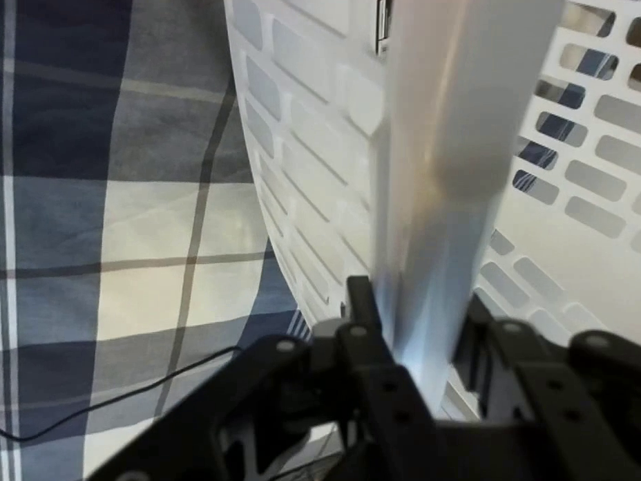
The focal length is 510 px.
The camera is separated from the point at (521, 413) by 10.1 cm.
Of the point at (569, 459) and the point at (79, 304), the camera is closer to the point at (569, 459).
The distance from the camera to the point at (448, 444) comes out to 8.9 cm.
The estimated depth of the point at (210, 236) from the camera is 46.1 cm.
